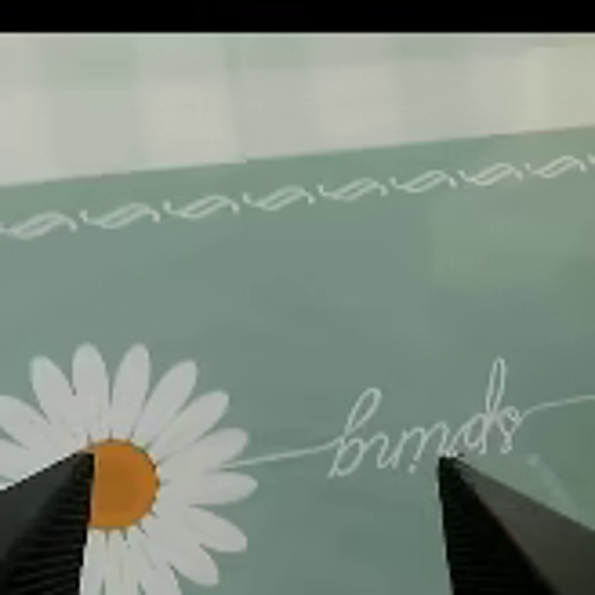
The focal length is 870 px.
Prompt: Checking: how far is the spot at pixel 30,186 from my camera right now?
A: 866 millimetres
B: 1352 millimetres
C: 555 millimetres
D: 355 millimetres
Response: D

Prompt: What is the depth value of the spot at pixel 364,549?
A: 81 millimetres
B: 174 millimetres
C: 375 millimetres
Response: C

Prompt: From the camera, how far is the spot at pixel 255,85?
A: 386 millimetres
B: 758 millimetres
C: 197 millimetres
Response: A

Prompt: distance the spot at pixel 107,400 and the spot at pixel 161,357
A: 18 millimetres
B: 45 millimetres
C: 11 millimetres
D: 29 millimetres
Response: D

Prompt: i need the depth for the spot at pixel 150,259
A: 365 millimetres
B: 604 millimetres
Response: A

